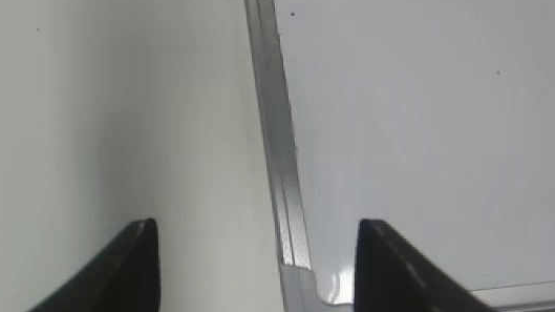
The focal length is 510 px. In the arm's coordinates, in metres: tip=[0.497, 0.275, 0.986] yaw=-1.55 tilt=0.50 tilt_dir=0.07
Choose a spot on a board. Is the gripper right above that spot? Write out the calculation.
Board: pixel (385, 117)
Where the gripper would land: (253, 219)
Gap right in the image ≈ 0.083 m
Gap up in the image ≈ 0.065 m
Image right, in the arm's axes = (cos(yaw), sin(yaw)) = (cos(-1.55), sin(-1.55)) = (0.021, -1.000)
Image up, in the arm's axes = (-sin(yaw), cos(yaw)) = (1.000, 0.021)
Move = gap right * image right + gap up * image up = 0.083 * (0.021, -1.000) + 0.065 * (1.000, 0.021) = (0.067, -0.082) m
Goal = tip + move = (0.497, 0.275) + (0.067, -0.082) = (0.564, 0.193) m
Length of the move = sqrt(0.067^2 + (-0.082)^2) = 0.106 m
Lined up (within 0.02 m)? 0.106 >= 0.02, so no
